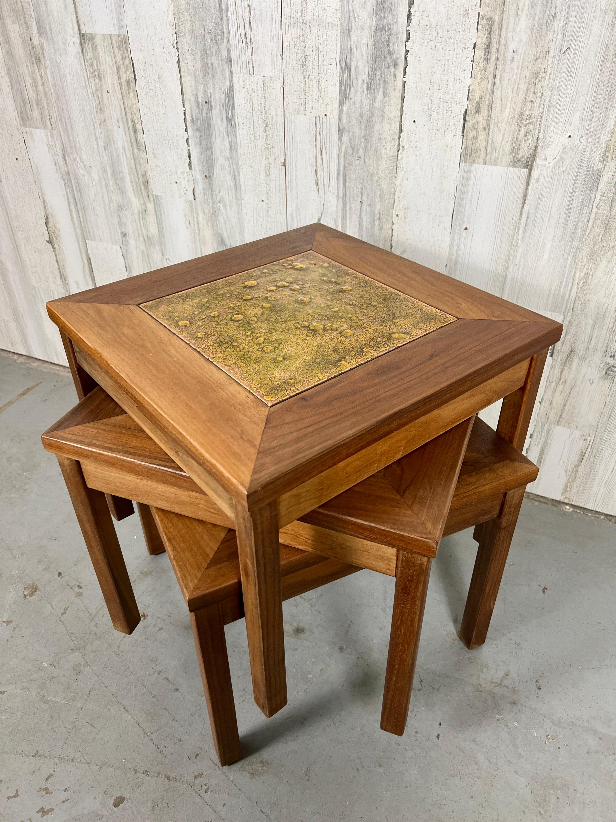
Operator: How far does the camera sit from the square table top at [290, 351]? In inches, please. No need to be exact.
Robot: 41
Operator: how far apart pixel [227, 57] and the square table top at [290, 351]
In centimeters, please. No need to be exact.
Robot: 72
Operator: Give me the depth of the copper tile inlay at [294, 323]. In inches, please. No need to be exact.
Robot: 43
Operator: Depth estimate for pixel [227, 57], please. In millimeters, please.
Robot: 1452
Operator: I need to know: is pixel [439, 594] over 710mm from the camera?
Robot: Yes.
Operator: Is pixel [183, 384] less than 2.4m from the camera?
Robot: Yes.
